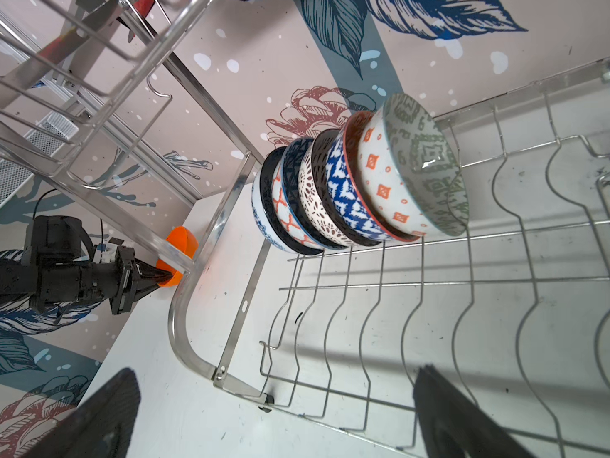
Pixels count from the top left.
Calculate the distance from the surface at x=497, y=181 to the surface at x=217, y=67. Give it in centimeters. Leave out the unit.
46.2
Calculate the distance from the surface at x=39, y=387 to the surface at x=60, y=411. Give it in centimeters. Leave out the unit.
6.8
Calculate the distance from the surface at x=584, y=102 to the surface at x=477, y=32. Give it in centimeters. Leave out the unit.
13.7
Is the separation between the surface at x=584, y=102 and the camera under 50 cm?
yes
